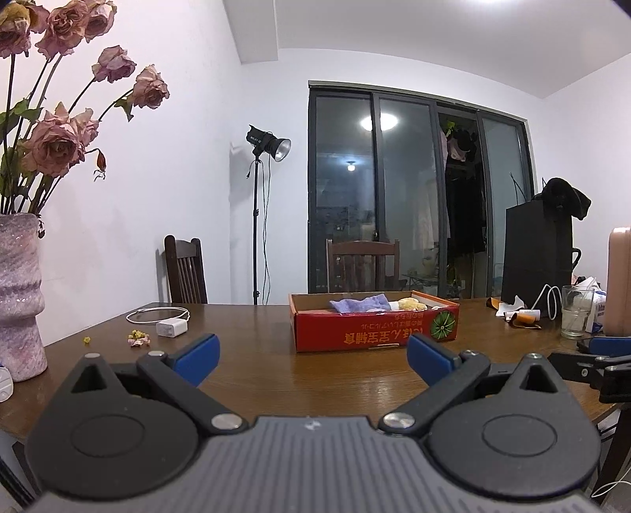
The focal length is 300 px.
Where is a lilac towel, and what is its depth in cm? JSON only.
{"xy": [375, 302], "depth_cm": 69.1}
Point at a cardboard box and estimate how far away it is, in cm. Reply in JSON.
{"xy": [320, 328], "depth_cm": 50.3}
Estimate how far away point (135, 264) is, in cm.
81.6
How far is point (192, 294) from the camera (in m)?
1.210
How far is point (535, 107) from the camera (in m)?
2.291
